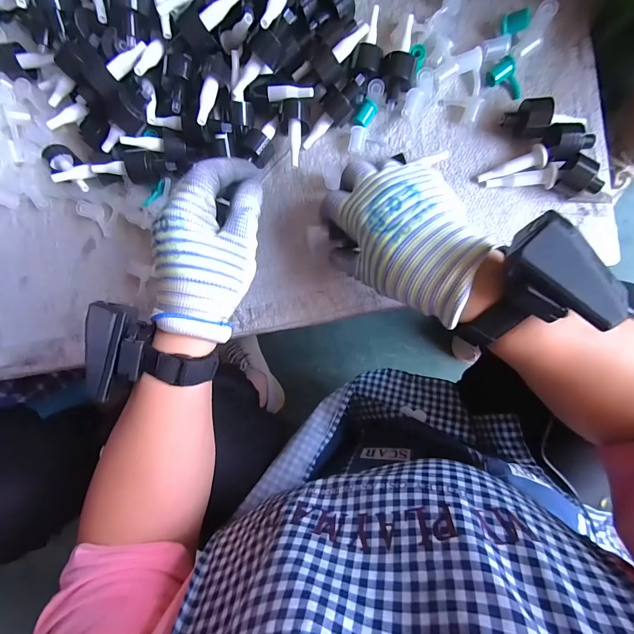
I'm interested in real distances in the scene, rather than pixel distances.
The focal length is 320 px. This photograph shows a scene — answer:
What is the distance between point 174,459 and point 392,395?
0.259 meters

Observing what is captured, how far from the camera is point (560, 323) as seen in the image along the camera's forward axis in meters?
0.198

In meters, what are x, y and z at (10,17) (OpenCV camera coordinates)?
(-0.296, -0.288, 0.321)

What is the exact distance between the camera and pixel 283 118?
314mm

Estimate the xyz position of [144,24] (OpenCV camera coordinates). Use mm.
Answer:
(-147, -248, 281)

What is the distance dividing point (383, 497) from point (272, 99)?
344 mm

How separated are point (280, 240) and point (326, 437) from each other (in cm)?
23.3

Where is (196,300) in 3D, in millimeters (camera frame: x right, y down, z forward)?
(-90, -12, 242)

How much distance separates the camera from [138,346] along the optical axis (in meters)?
0.240

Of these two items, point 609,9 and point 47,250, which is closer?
point 47,250

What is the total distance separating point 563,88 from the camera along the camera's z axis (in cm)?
30.1

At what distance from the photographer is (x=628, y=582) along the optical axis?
0.160 metres

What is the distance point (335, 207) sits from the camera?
0.267 meters

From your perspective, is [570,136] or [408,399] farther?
[408,399]

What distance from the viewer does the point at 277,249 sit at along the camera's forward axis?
1.116 ft

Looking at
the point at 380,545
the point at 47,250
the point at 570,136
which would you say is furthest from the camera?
the point at 47,250

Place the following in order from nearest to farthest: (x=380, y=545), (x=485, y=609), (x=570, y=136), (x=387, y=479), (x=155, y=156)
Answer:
(x=485, y=609), (x=380, y=545), (x=387, y=479), (x=570, y=136), (x=155, y=156)

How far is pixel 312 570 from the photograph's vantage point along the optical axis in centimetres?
18.1

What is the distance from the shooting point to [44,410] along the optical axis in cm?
55.9

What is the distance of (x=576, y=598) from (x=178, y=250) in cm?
29.8

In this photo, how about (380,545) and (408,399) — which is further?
(408,399)

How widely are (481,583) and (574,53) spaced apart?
0.425 meters

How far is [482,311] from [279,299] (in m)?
0.199
